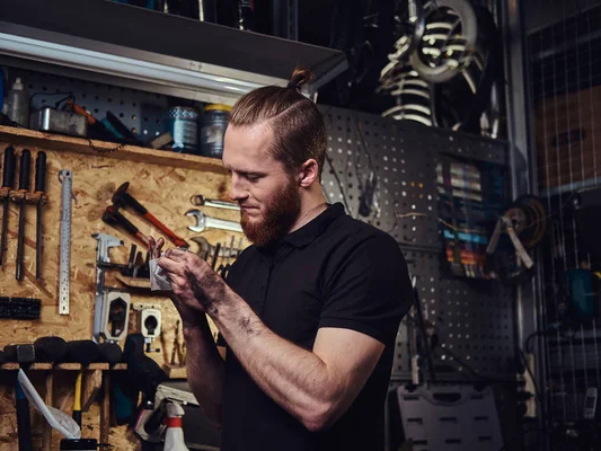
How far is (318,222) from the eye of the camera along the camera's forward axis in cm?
168

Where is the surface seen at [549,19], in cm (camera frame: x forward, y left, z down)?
(397, -117, -96)

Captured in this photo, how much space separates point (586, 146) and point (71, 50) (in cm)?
219

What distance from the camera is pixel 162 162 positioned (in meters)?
3.17

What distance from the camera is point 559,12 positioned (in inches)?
154

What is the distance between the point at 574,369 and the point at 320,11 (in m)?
1.88

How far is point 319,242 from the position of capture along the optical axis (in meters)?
1.64

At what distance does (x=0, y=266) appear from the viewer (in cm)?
282

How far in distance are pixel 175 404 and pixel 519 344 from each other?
5.98 ft

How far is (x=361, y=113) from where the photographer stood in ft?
12.0

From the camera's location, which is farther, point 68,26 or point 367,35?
point 367,35

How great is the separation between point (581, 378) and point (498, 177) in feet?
3.36

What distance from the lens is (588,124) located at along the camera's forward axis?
367 cm

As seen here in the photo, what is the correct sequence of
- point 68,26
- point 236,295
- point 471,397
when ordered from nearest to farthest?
point 236,295, point 68,26, point 471,397

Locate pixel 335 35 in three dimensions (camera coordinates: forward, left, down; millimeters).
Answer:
(3514, -144, -784)

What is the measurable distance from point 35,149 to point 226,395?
1.62m

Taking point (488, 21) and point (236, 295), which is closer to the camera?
point (236, 295)

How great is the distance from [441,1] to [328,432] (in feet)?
9.03

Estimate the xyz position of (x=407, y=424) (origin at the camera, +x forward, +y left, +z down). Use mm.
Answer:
(3289, -414, 769)

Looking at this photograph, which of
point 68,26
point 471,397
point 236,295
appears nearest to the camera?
point 236,295

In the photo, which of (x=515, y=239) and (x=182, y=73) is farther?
(x=515, y=239)

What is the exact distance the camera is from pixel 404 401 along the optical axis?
10.9 feet

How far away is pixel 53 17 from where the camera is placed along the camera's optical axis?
2676mm
